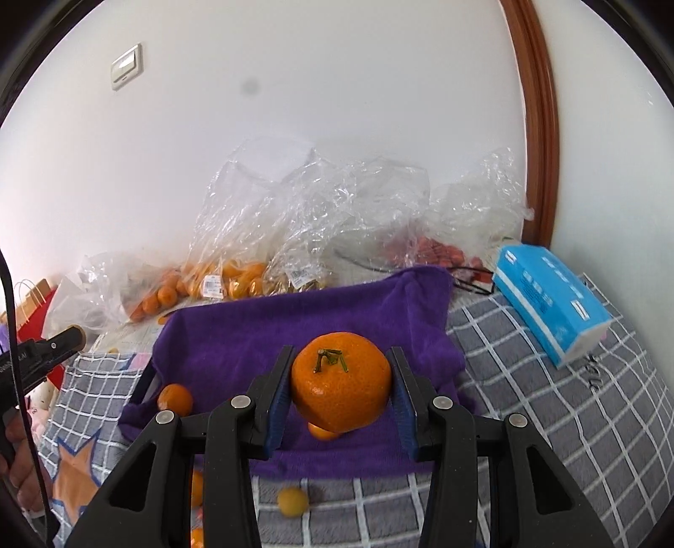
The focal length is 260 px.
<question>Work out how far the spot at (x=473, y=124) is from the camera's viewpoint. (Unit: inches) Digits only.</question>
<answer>14.1</answer>
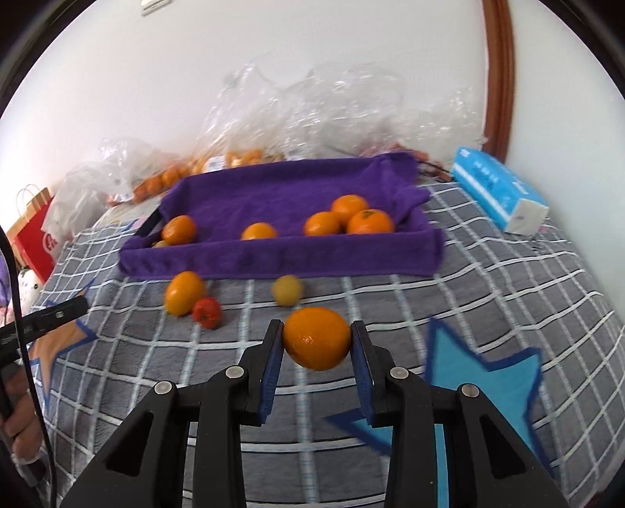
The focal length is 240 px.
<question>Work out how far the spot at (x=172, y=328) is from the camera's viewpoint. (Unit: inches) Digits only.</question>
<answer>6.8</answer>
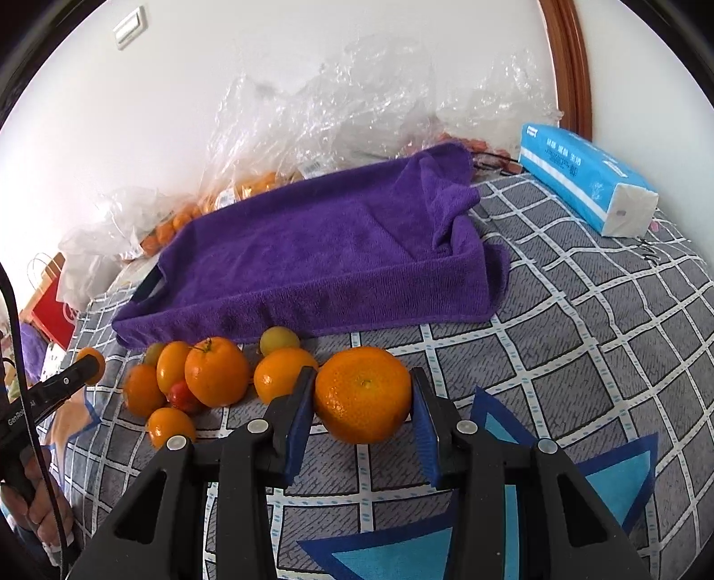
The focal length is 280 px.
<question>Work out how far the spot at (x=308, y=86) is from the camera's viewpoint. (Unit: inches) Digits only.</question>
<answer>13.9</answer>
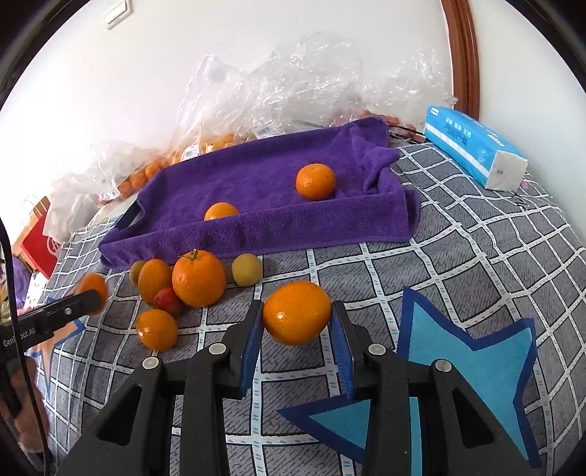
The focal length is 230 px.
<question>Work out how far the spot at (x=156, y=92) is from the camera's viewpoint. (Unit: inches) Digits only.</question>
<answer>13.9</answer>
